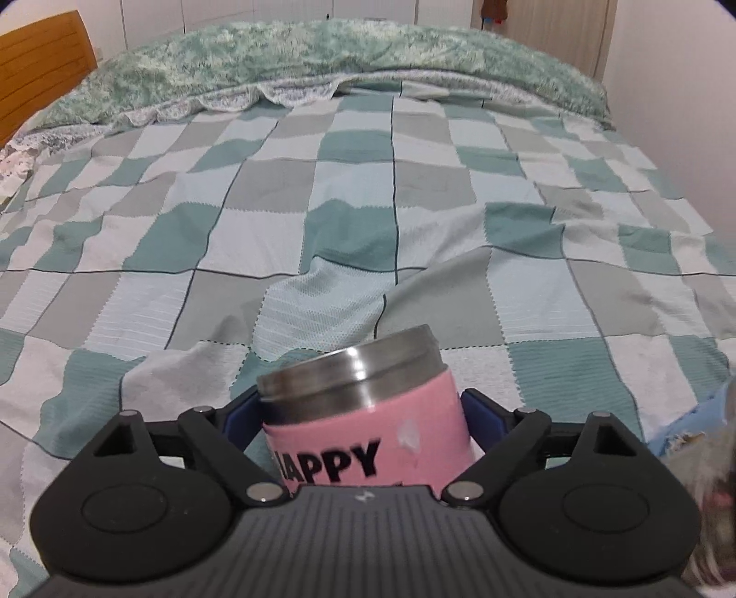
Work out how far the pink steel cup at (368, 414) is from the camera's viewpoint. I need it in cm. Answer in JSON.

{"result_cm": 10.3}

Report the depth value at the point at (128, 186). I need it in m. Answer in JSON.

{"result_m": 0.418}

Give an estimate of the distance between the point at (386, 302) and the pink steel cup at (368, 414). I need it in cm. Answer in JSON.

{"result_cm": 16.6}

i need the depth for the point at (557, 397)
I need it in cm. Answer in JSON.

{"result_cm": 21.8}

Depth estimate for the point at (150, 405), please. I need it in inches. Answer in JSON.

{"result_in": 7.4}

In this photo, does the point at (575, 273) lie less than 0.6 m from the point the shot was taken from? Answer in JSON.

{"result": true}

